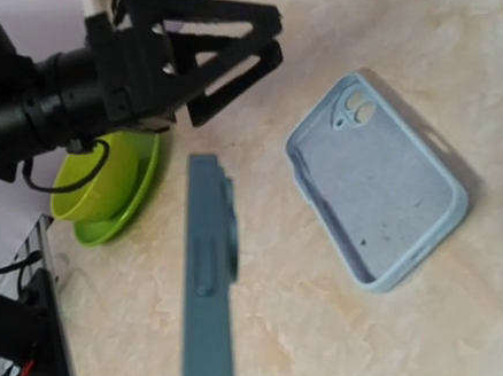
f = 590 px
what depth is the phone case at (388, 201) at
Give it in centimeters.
The camera is 32.5 centimeters from the phone case at (388, 201).
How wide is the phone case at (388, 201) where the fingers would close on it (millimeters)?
76 millimeters or so.
